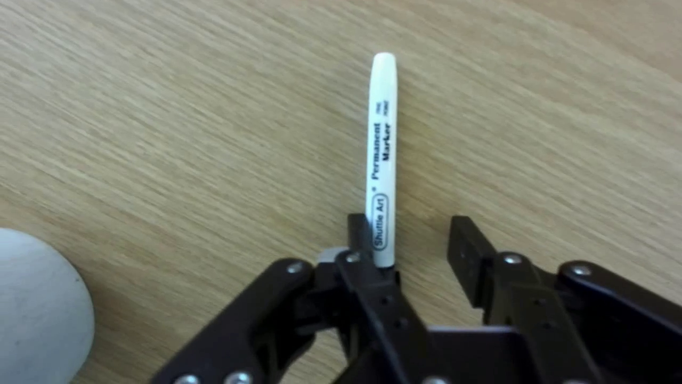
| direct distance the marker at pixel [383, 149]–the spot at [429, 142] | 21 mm |
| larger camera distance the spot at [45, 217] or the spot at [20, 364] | the spot at [45, 217] |
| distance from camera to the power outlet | not in view |
